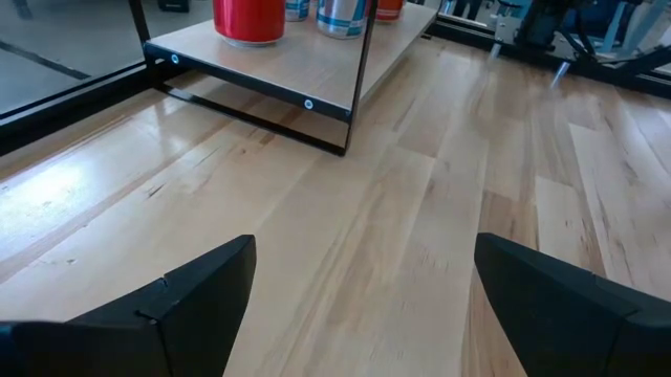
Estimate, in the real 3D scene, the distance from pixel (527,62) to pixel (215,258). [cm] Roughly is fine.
I get 63 cm.
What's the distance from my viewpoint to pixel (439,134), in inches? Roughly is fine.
Estimated at 13 in.
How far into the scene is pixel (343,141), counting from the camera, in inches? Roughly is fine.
12 in, roughly.
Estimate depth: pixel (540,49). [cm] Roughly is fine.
Its depth is about 54 cm.
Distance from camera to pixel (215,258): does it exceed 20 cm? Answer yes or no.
no
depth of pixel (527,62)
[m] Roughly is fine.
It's 0.56 m away.
